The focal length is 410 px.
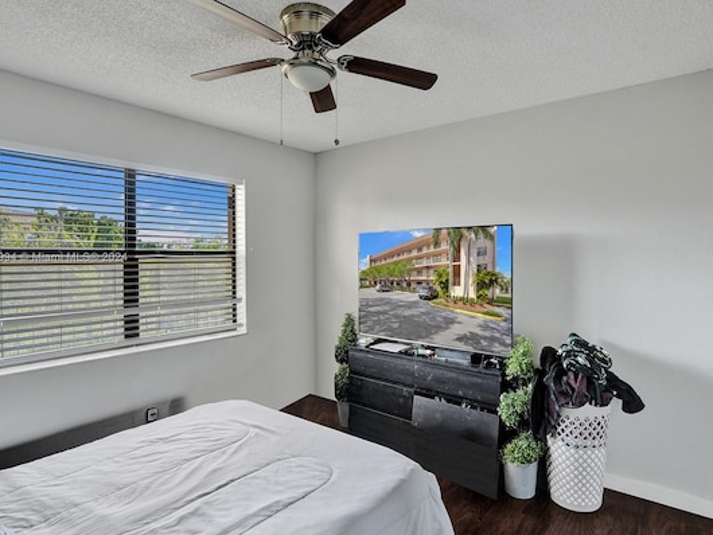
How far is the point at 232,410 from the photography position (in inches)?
90.1

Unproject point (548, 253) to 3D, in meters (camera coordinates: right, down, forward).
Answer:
(1.30, -0.10, 2.68)

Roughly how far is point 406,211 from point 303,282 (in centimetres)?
128

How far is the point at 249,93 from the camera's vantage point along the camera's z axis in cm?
257

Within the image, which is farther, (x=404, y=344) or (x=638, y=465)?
(x=404, y=344)

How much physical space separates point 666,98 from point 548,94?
0.65 m

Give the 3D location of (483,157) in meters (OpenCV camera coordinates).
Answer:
(0.96, -0.82, 2.98)

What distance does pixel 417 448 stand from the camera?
2.77 meters

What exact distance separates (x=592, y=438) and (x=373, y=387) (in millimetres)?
1516

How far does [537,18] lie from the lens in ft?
5.48

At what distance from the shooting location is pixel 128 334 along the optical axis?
2.95 m

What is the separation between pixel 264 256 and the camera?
3.69 meters

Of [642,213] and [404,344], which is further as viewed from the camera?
[404,344]

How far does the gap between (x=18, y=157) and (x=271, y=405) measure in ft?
8.42

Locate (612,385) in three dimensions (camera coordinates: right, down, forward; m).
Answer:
(1.40, 0.64, 2.15)

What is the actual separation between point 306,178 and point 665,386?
3.32 metres

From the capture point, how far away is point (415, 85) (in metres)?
1.76

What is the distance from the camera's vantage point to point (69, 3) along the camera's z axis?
171cm

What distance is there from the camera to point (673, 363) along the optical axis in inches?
88.1

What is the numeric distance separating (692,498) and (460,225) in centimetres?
218

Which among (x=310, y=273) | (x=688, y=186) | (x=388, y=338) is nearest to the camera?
(x=688, y=186)

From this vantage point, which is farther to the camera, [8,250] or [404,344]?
[404,344]

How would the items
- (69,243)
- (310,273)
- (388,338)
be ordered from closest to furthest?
1. (69,243)
2. (388,338)
3. (310,273)
